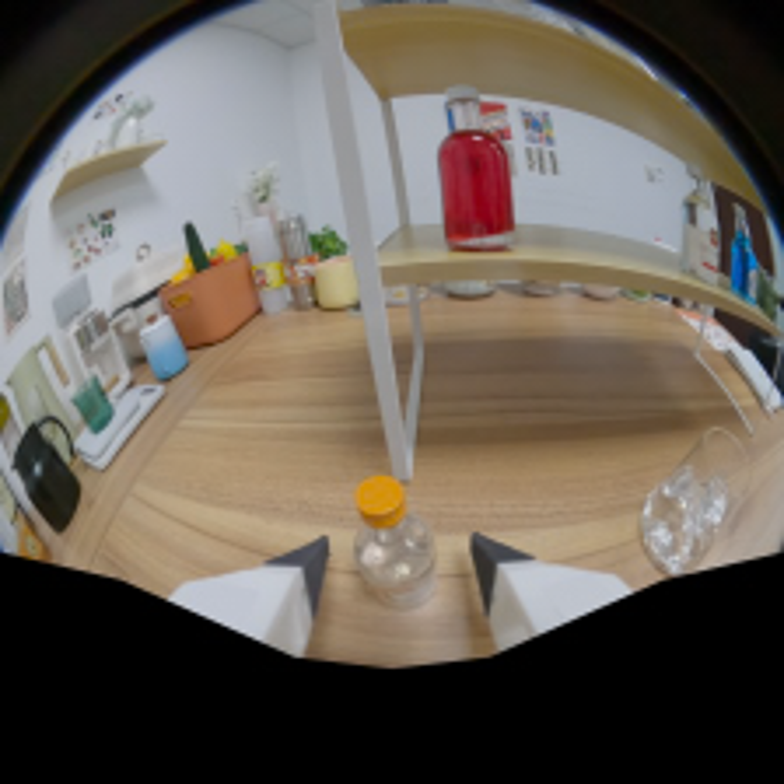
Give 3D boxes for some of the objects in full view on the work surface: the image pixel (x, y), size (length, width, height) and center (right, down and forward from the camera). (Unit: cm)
1. clear bottle with orange cap: [393, 551]; [3.5, 2.9, 9.8]; [0.3, 8.1, 12.7] cm

